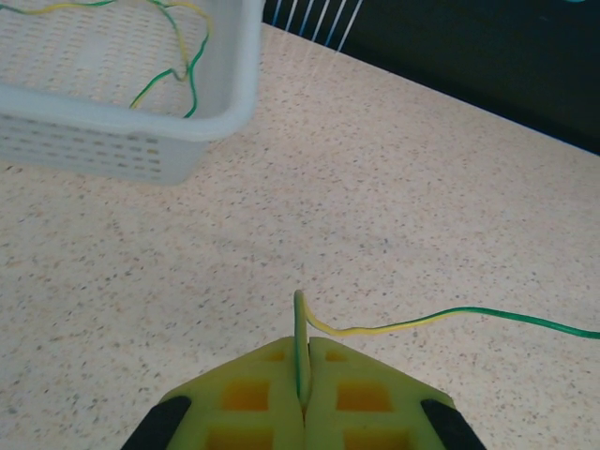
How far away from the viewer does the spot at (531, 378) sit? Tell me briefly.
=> Roughly 11.9 inches from the viewpoint.
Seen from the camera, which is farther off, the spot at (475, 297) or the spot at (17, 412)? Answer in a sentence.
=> The spot at (475, 297) sits farther back.
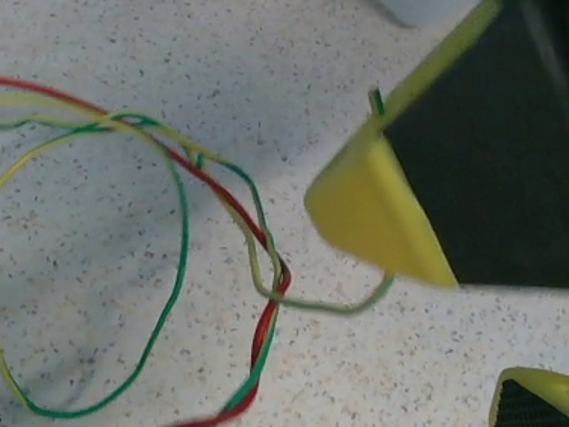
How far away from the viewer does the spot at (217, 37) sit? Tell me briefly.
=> Roughly 15.2 inches from the viewpoint.
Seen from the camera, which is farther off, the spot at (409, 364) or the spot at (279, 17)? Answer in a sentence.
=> The spot at (279, 17) sits farther back.
